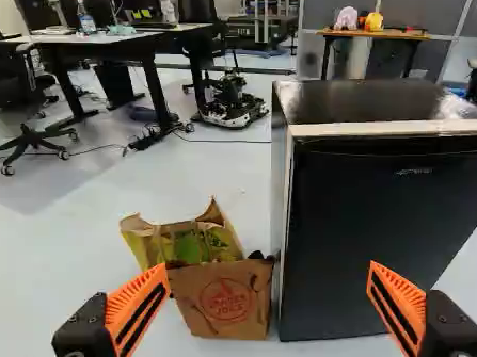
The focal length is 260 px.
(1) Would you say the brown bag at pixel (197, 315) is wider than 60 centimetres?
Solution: no
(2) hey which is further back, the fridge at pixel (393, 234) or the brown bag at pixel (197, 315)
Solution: brown bag
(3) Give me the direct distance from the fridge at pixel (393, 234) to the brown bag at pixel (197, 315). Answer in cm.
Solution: 68.9
